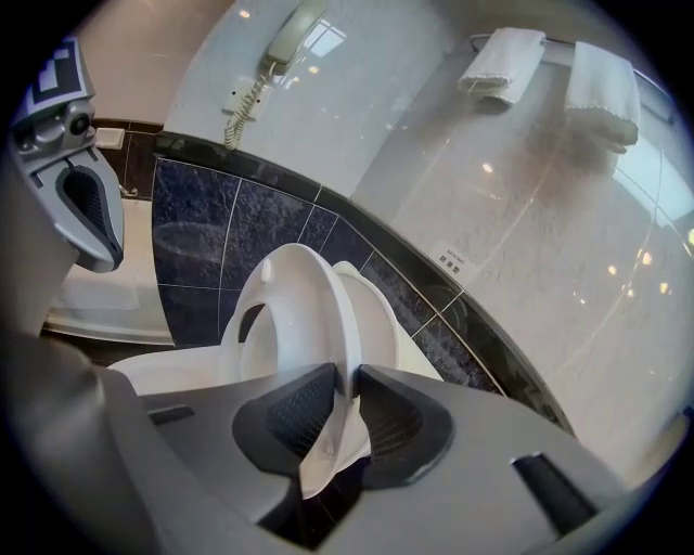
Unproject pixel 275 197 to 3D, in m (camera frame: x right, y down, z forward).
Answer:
(-0.209, -0.249, 0.426)

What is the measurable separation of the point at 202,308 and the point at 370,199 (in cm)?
75.1

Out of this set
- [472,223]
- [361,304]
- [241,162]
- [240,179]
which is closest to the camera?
[361,304]

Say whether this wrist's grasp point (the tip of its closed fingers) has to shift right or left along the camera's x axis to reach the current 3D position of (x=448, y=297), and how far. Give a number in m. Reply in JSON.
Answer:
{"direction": "right", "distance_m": 0.204}

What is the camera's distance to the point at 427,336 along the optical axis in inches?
12.43

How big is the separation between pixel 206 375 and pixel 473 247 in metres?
0.69

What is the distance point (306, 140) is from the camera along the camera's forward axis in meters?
0.35

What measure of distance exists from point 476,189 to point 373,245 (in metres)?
0.28

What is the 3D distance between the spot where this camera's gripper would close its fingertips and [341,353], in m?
0.005

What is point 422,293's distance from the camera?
1.089 feet

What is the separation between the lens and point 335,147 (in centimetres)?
39.9

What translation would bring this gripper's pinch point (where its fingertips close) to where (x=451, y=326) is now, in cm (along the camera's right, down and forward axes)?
(20.8, 3.2, 17.4)

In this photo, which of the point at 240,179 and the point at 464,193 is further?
the point at 240,179

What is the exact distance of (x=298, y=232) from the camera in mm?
545

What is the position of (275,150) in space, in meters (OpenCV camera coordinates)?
(-0.185, -0.345, 0.337)

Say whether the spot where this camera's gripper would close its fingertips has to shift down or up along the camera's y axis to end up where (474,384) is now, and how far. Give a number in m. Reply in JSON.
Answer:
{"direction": "down", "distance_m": 0.137}

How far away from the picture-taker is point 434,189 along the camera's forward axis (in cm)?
32.0

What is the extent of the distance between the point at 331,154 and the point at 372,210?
210mm

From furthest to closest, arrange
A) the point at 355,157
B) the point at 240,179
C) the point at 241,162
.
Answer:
the point at 355,157, the point at 240,179, the point at 241,162

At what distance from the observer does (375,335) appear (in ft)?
0.62

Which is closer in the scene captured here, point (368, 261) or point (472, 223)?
point (472, 223)

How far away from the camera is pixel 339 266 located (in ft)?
1.42

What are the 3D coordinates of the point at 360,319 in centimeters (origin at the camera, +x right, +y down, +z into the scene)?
(1.7, 4.8, 21.1)

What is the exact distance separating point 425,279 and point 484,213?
177mm

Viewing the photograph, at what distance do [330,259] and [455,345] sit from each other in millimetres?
471

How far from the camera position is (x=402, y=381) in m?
0.08
